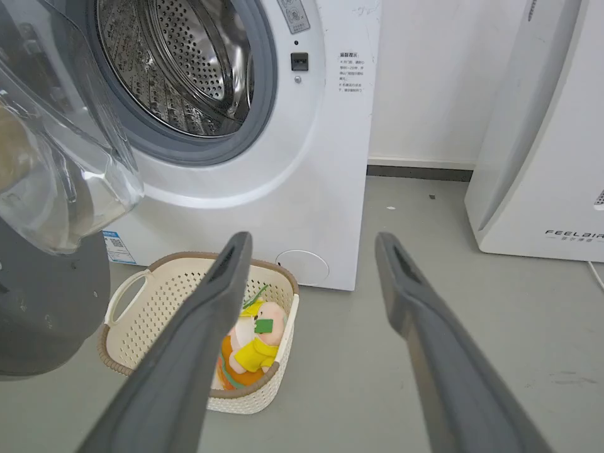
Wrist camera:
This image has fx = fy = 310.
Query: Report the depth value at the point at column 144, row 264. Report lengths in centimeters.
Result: 74.7cm
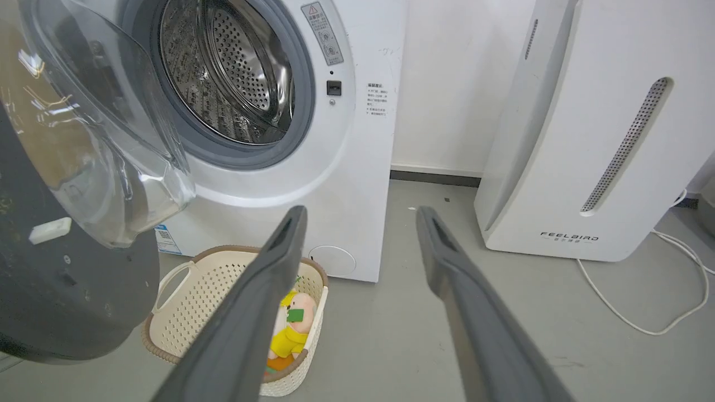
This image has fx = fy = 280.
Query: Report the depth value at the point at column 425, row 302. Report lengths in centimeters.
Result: 66.2cm
